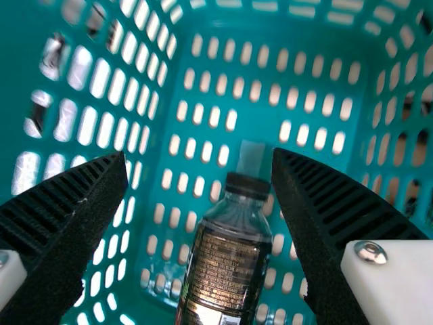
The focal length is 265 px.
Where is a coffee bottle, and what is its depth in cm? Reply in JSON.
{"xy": [227, 267], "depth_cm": 20.9}
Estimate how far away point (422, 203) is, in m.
0.164
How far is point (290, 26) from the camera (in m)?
0.258
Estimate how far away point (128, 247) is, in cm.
27.6
